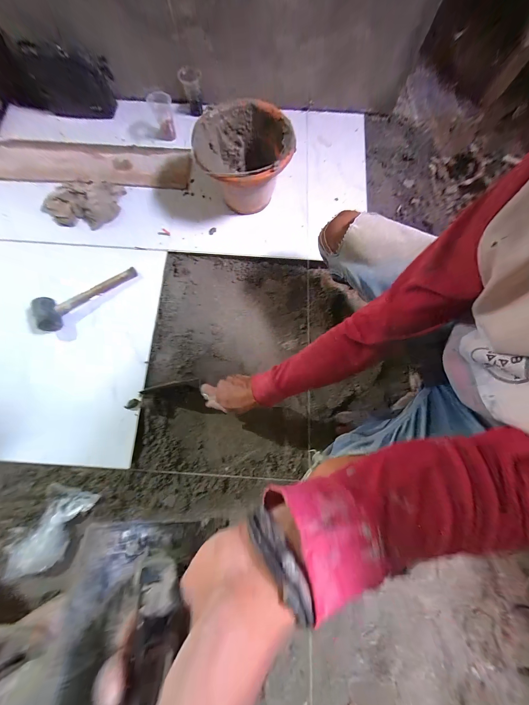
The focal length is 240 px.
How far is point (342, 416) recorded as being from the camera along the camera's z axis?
631mm

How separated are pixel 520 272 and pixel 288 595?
288 millimetres

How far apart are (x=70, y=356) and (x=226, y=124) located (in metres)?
0.789

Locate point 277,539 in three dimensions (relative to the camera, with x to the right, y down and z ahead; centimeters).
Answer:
(0.8, 11.2, 14.1)

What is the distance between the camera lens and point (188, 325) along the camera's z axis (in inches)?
26.41

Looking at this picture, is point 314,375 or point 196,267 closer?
point 314,375

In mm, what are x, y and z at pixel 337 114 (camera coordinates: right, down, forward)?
(246, -806, 796)

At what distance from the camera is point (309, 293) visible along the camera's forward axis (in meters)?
0.699

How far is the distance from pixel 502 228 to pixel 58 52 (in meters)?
1.259

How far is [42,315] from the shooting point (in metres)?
0.589

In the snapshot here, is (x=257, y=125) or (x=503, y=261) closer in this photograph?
(x=503, y=261)

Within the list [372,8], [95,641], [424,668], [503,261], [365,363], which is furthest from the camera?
[372,8]

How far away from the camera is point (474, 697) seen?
0.493 meters

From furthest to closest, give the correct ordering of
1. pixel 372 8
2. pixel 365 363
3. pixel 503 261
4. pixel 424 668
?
pixel 372 8 > pixel 424 668 > pixel 365 363 > pixel 503 261

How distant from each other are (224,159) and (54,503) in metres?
1.015

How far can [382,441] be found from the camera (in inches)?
11.42

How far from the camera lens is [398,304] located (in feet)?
1.014

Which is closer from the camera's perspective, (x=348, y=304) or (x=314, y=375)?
(x=314, y=375)

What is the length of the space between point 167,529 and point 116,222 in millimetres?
848

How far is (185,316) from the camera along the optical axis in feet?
2.212

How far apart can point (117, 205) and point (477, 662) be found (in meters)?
1.493

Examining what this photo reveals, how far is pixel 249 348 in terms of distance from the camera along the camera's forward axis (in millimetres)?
673

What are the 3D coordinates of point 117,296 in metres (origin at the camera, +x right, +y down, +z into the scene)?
(-0.429, -0.163, 0.686)
